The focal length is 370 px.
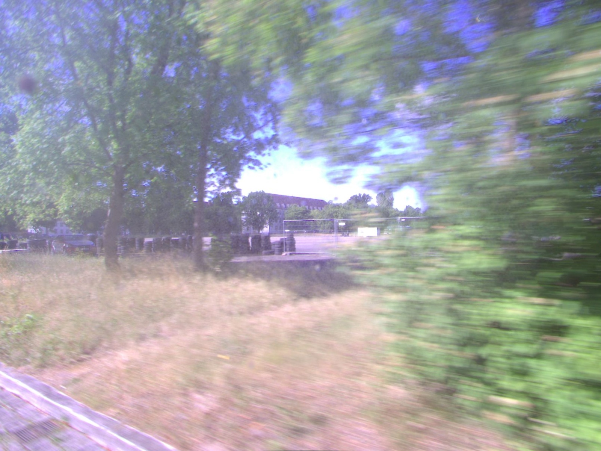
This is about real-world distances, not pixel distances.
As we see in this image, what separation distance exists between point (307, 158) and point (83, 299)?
5.73m

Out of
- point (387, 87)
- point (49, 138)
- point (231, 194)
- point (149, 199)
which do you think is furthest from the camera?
point (149, 199)

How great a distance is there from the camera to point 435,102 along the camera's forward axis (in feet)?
5.84

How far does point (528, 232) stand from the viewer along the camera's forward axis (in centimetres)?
210

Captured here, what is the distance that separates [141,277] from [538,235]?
28.3ft

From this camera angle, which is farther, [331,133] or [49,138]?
[49,138]

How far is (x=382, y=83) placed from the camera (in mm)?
1406

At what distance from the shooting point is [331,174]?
2730mm

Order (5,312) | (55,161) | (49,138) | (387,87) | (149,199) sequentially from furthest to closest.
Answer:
(149,199) → (55,161) → (49,138) → (5,312) → (387,87)

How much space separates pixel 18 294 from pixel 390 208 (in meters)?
7.11

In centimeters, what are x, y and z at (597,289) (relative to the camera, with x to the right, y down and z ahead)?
(205, 43, 250)

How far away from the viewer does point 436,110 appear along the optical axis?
1.80 metres

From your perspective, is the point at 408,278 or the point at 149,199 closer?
the point at 408,278

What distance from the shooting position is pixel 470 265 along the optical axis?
2.40 m

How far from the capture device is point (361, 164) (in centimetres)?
316

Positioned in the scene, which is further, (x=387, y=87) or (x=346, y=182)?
(x=346, y=182)

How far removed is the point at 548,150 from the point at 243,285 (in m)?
5.67

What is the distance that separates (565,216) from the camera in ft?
7.22

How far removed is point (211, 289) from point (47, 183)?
396 centimetres

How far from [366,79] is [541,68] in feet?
2.19

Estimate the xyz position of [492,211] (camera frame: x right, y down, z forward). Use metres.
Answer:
(0.94, -0.07, 1.80)

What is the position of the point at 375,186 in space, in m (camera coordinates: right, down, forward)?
(0.60, -0.29, 2.95)

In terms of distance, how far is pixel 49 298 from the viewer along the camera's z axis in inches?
263
